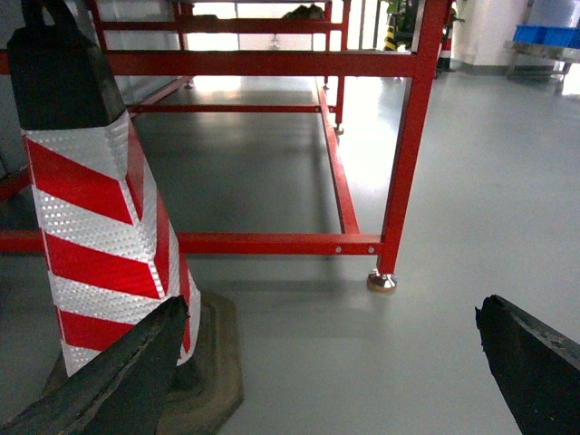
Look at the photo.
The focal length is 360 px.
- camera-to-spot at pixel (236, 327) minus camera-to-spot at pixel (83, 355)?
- 219 millimeters
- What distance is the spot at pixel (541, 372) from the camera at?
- 79 millimeters
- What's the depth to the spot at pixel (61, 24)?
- 412 millimeters
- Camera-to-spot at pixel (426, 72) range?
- 649 millimeters
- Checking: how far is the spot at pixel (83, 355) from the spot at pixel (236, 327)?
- 301 millimeters
